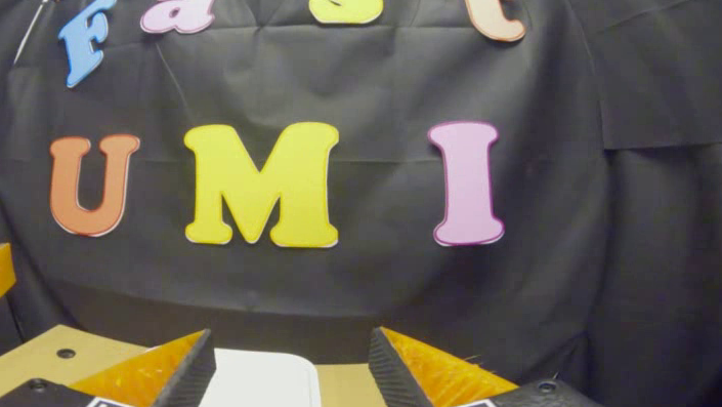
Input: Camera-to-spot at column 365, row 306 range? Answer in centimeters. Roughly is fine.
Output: 70 centimetres
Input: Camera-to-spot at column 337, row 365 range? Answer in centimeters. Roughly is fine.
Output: 73 centimetres
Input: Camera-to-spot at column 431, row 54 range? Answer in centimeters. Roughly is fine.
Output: 69 centimetres
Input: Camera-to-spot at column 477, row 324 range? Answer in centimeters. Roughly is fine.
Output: 74 centimetres
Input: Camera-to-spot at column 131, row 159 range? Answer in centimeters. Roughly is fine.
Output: 64 centimetres
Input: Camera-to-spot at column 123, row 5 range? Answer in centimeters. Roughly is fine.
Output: 60 centimetres
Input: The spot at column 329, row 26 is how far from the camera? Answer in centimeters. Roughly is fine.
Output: 69 centimetres
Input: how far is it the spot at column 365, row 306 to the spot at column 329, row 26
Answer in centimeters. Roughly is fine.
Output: 75 centimetres
